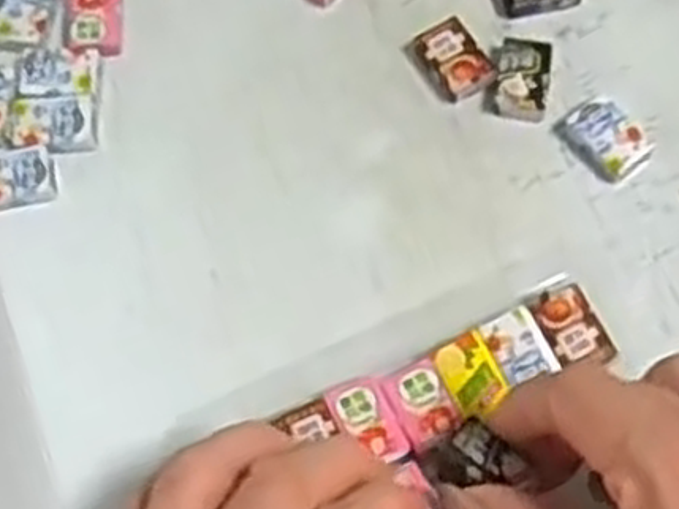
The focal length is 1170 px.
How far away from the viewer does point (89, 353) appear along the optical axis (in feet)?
1.154

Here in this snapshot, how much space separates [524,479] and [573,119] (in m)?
0.118

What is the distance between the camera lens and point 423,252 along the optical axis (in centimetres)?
36.4

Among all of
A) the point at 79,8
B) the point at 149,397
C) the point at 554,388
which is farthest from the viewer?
the point at 79,8

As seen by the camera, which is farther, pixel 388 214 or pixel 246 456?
pixel 388 214

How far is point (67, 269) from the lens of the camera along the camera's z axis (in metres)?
0.361

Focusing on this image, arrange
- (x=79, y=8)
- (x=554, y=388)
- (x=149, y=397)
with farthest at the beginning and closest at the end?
(x=79, y=8)
(x=149, y=397)
(x=554, y=388)

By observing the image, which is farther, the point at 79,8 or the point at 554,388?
the point at 79,8

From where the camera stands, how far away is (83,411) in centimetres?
34.6

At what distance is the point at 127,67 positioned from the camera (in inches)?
15.21

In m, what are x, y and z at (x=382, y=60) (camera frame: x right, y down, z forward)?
(0.014, -0.064, 0.388)

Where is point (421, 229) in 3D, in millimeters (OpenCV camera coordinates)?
(26, -8, 366)

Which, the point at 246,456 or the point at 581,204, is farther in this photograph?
the point at 581,204

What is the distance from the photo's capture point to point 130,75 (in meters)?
0.385

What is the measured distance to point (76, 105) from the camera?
37.6cm

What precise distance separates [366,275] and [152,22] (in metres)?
0.114

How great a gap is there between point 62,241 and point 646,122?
18.9 centimetres

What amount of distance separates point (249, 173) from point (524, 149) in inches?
3.49

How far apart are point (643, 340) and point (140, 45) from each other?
7.38 inches

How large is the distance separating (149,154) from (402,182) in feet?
0.268

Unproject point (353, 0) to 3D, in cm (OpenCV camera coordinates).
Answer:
(0.5, -8.6, 39.5)

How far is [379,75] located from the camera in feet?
1.266

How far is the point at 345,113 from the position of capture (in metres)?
0.382
